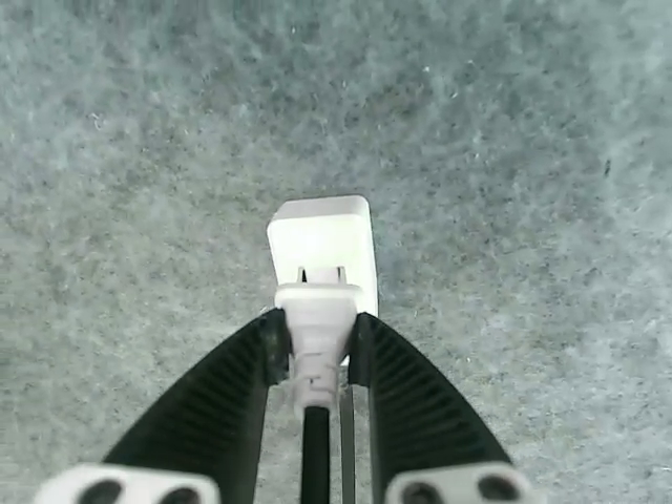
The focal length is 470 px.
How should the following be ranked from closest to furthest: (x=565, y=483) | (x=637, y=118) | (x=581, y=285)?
(x=637, y=118), (x=581, y=285), (x=565, y=483)

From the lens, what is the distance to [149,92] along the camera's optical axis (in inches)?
5.65

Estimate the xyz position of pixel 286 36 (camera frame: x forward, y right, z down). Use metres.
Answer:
(0.132, -0.017, -0.060)

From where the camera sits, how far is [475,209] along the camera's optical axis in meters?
0.147

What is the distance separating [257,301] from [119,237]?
0.174ft

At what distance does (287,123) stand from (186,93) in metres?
0.031

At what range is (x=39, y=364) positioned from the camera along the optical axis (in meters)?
0.198

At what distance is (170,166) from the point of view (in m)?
0.153

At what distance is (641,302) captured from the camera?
0.154 meters

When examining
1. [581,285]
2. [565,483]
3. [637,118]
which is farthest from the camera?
[565,483]

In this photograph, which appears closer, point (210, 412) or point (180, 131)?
point (210, 412)

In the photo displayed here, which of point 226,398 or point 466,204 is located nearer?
point 226,398

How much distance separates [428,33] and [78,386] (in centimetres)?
19.3

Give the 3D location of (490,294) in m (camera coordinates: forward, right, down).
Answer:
(0.159, 0.048, 0.014)

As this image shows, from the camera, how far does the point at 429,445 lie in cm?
8.5

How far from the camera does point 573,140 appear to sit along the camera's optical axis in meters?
0.135

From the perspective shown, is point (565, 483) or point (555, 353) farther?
point (565, 483)

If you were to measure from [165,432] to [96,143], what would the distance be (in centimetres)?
10.7

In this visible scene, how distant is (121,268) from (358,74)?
0.109m

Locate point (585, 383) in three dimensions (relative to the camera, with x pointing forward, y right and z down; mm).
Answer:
(170, 85, 47)

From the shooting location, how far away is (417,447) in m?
0.085

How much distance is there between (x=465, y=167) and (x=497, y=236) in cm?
2.5

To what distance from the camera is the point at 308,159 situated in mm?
147
